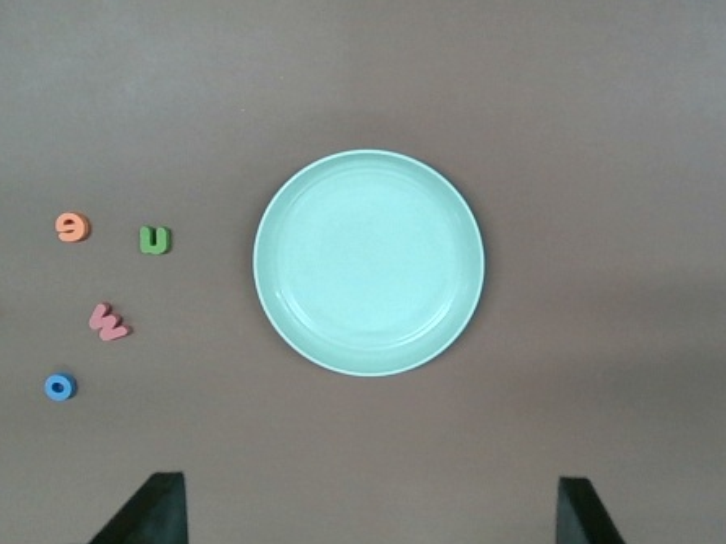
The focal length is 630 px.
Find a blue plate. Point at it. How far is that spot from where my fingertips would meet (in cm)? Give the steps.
Where the fingertips would meet: at (377, 491), depth ≈ 16.4 cm
Blue plate: at (370, 246), depth ≈ 56.2 cm
Ahead = object depth − fingertip depth = 56.2 − 16.4 = 39.8 cm
Right of the fingertips ≈ -3.3 cm
Down from the fingertips ≈ -7.3 cm
Distance = √(ahead² + right² + down²) = √(39.8² + (-3.3)² + (-7.3)²) = 40.6 cm
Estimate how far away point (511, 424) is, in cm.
59.6
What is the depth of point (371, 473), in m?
0.605
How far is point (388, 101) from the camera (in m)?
0.543
